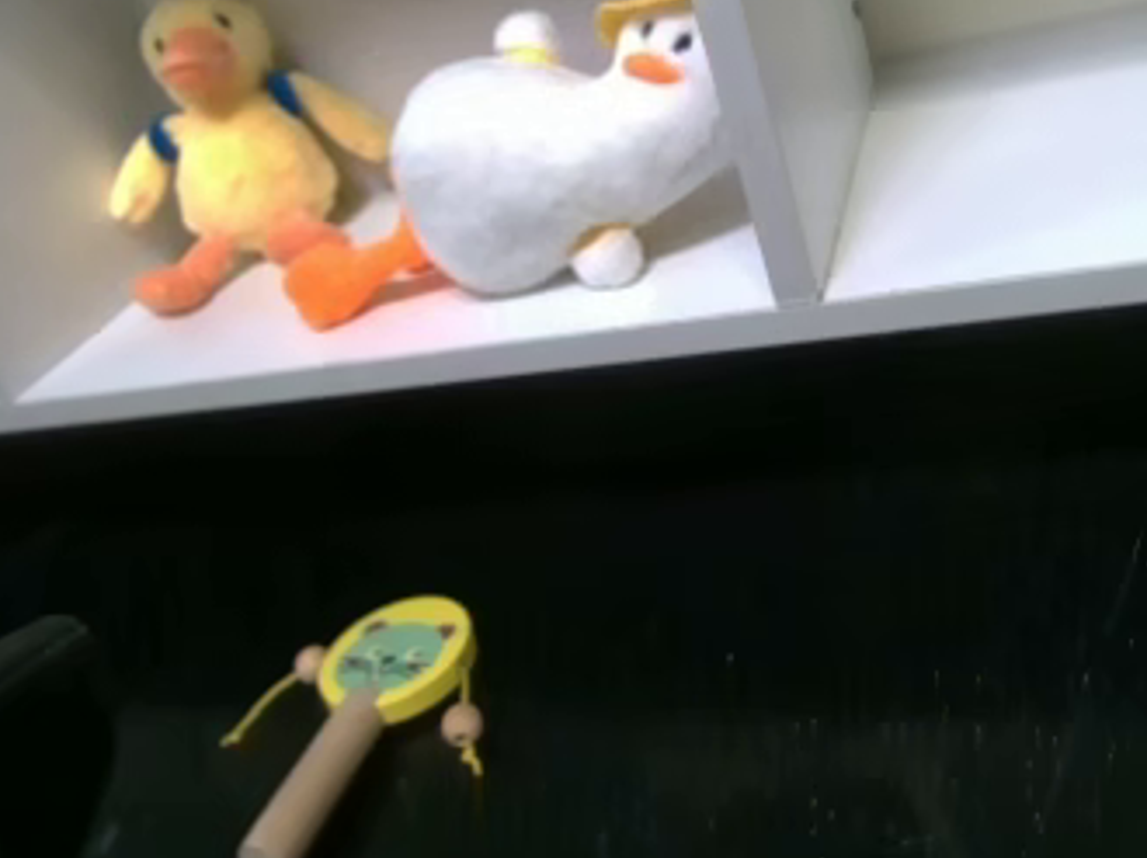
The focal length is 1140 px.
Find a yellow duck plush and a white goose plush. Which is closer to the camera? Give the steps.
Yellow duck plush: pixel (234, 147), depth ≈ 47.1 cm
White goose plush: pixel (554, 154), depth ≈ 34.5 cm
Comparison: 34.5 < 47.1
Closer to the camera: white goose plush
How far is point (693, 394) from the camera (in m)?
0.459
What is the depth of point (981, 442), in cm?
37.8
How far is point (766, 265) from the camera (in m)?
0.316
